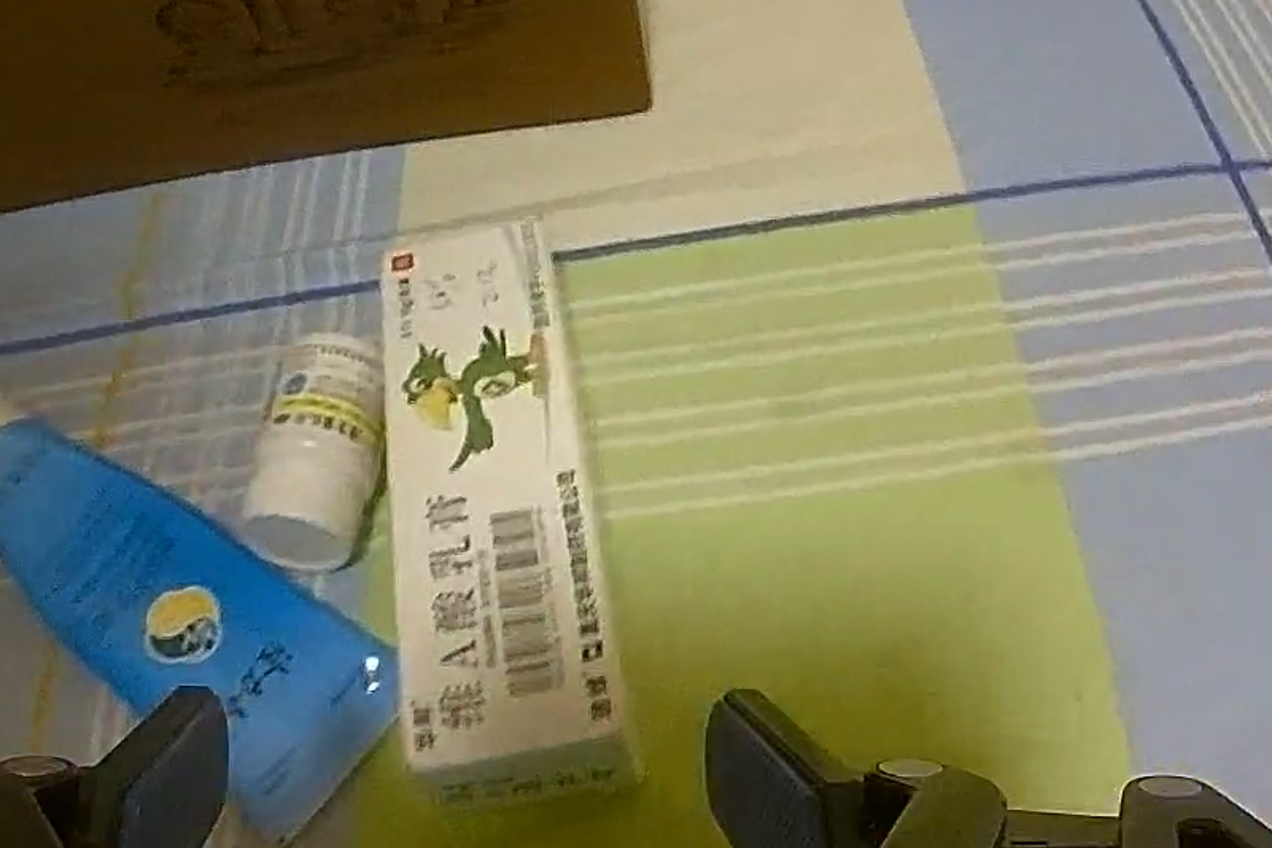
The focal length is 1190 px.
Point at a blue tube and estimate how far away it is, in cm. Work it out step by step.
Location: (166, 583)
Opposite edges: (78, 662), (210, 517)
Apparent span = √((210 - 78)² + (662 - 517)²) = 196 px
Actual span ≈ 4.3 cm
Distance from the camera = focal length · actual span / apparent span = 1190 · 4.3 / 196 = 26.1 cm
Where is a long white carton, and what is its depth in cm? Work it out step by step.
Location: (501, 505)
Opposite edges: (388, 531), (593, 497)
Apparent span = √((593 - 388)² + (531 - 497)²) = 208 px
Actual span ≈ 4.0 cm
Distance from the camera = focal length · actual span / apparent span = 1190 · 4.0 / 208 = 22.9 cm
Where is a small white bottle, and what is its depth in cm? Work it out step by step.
Location: (320, 449)
Opposite edges: (293, 573), (346, 334)
Apparent span = √((346 - 293)² + (573 - 334)²) = 245 px
Actual span ≈ 5.3 cm
Distance from the camera = focal length · actual span / apparent span = 1190 · 5.3 / 245 = 25.7 cm
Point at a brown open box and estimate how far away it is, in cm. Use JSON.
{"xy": [148, 27], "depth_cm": 29.0}
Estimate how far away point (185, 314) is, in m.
0.311
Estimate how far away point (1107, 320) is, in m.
0.243
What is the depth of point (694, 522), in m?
0.241
